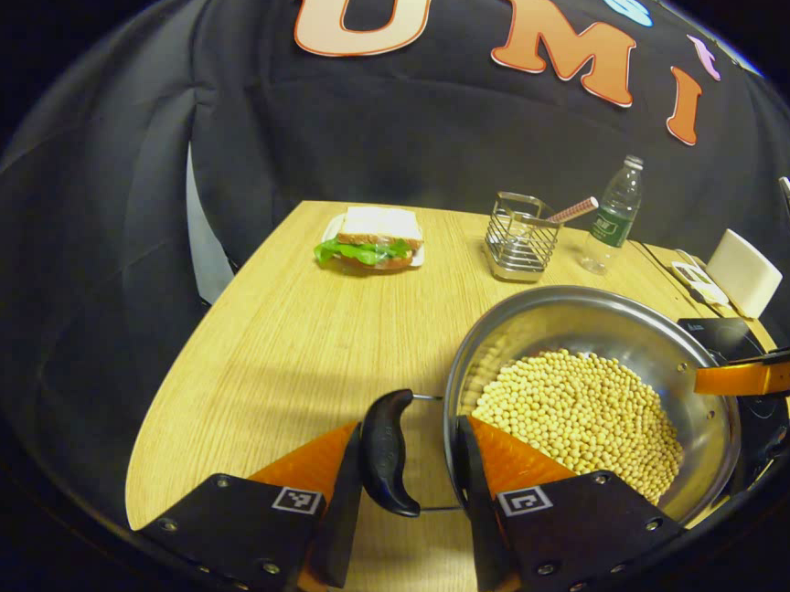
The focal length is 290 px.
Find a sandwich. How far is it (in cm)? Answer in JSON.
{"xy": [376, 242], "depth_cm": 35.1}
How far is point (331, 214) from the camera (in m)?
0.510
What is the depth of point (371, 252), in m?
0.340
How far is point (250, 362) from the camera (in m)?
0.223
